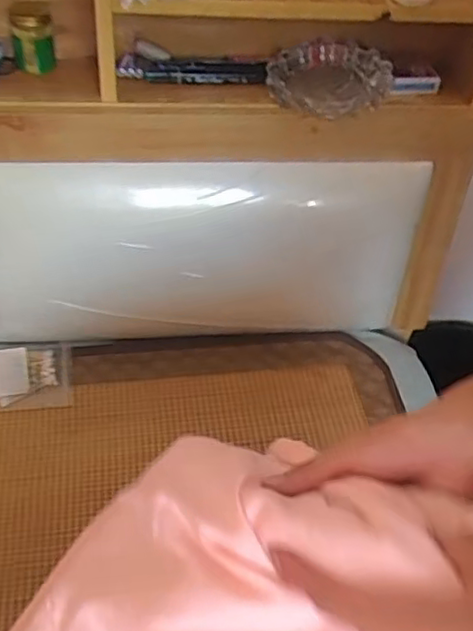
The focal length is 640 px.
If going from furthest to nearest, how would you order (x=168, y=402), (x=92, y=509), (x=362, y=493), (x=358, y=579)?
(x=168, y=402)
(x=92, y=509)
(x=362, y=493)
(x=358, y=579)

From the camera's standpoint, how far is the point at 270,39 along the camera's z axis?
2.419 feet

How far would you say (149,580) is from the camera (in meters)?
0.39

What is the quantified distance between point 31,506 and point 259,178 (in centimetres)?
44.3

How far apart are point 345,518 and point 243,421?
40.0 centimetres

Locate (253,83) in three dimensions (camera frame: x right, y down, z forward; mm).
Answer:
(18, -258, 713)

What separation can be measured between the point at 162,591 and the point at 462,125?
0.60 metres

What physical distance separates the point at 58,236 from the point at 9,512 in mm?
309

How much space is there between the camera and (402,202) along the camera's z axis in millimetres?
771

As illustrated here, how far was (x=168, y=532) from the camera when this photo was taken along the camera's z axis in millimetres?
402

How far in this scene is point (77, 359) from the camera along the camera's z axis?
0.80 metres

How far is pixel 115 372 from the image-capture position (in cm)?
79.7

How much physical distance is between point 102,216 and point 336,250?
28.7cm

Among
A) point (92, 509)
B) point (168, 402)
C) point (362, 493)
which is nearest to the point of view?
point (362, 493)

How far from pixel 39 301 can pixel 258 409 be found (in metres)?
0.30

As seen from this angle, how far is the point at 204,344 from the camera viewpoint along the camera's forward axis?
2.734 ft

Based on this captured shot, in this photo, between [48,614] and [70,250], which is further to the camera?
[70,250]

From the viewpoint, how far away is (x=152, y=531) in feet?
1.34

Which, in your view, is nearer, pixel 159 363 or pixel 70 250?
pixel 70 250

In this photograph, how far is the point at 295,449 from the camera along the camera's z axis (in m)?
0.49

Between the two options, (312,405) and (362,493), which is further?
(312,405)

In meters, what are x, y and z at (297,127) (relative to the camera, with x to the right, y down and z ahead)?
(0.065, -0.203, 0.693)

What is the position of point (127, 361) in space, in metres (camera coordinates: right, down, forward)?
(-0.140, 0.059, 0.808)
